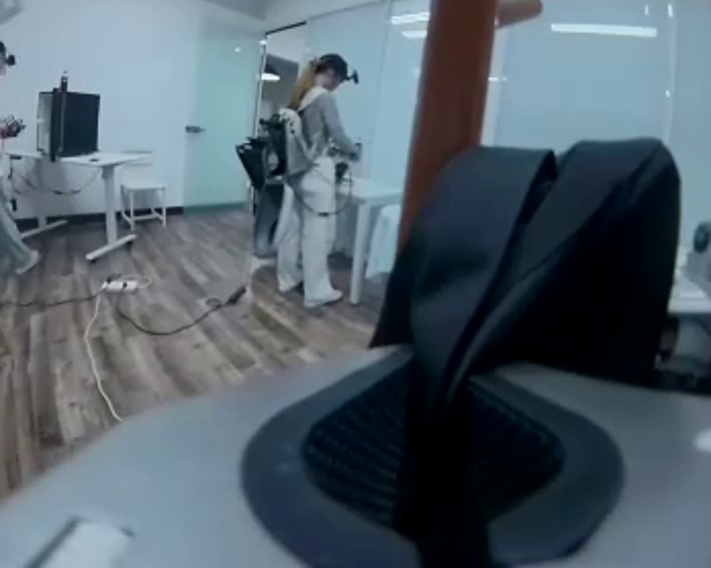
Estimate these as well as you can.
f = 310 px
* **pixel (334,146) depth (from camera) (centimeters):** 178
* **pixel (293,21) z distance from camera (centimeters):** 272
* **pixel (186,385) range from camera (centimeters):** 144
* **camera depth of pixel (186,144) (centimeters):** 321
